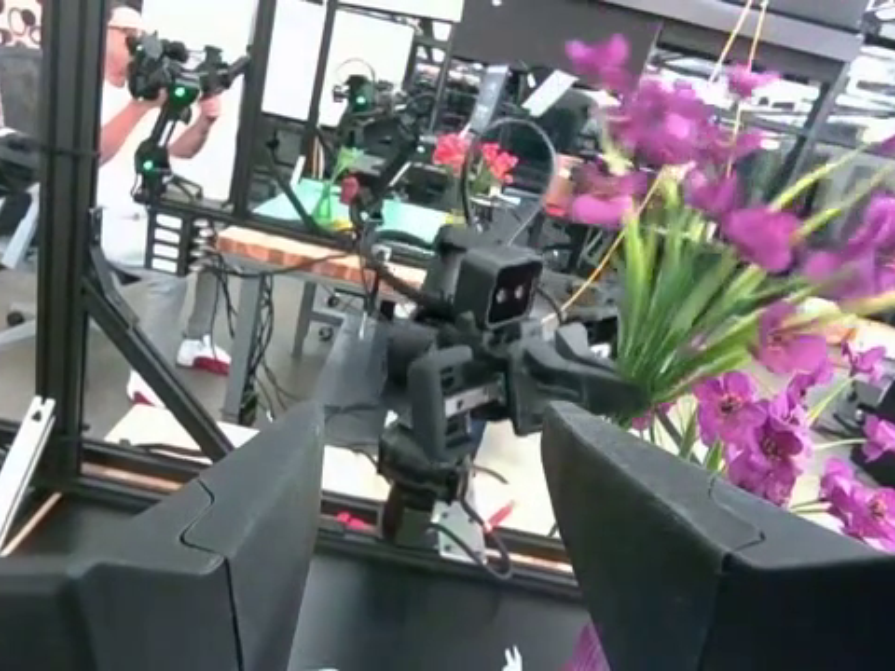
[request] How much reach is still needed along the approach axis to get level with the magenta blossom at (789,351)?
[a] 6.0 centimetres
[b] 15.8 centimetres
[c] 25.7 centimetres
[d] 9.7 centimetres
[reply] b
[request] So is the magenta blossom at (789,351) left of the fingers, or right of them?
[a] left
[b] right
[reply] b
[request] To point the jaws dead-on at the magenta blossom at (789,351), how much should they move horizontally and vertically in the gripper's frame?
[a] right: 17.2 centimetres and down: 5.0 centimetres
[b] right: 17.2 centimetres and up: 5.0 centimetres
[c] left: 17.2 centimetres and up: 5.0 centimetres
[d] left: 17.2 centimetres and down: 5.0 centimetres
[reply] a
